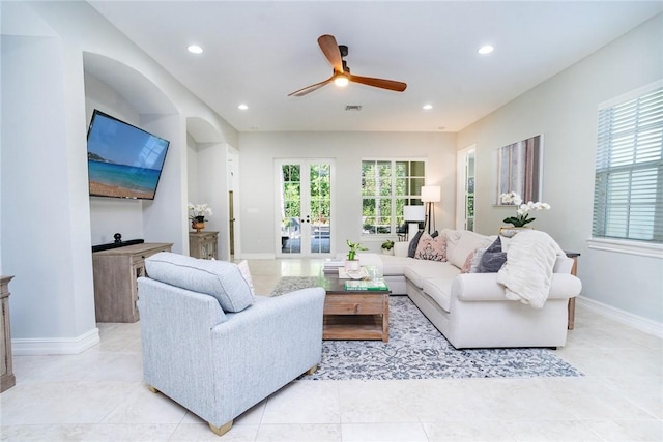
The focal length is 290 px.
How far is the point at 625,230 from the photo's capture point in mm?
2855

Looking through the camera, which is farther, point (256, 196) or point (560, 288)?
point (256, 196)

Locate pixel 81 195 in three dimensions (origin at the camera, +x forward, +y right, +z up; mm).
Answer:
(2350, -2036, 211)

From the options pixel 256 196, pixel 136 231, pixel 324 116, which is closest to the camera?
pixel 136 231

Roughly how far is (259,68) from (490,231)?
178 inches

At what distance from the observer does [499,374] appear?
2.00m

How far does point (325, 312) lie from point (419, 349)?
0.82 m

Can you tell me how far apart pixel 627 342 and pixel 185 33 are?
189 inches

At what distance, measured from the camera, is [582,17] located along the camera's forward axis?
2537 mm

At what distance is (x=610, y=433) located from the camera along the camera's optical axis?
4.87 feet

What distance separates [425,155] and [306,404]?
590cm

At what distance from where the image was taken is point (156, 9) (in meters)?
2.42

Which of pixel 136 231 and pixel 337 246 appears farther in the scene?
pixel 337 246

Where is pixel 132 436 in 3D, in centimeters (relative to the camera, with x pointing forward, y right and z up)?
(147, -102, -110)

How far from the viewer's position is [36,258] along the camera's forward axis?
2.24 metres

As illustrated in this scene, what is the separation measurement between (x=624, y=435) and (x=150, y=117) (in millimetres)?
5109

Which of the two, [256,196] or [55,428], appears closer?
[55,428]

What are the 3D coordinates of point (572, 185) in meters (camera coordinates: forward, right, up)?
(3.43, 2.86, 0.42)

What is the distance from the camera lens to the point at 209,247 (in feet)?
16.5

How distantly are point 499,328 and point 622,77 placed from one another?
2.81m

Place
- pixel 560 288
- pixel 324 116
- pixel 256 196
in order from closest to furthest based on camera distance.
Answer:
pixel 560 288 → pixel 324 116 → pixel 256 196

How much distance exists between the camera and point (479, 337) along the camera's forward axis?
7.51 feet

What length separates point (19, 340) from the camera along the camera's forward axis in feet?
7.47
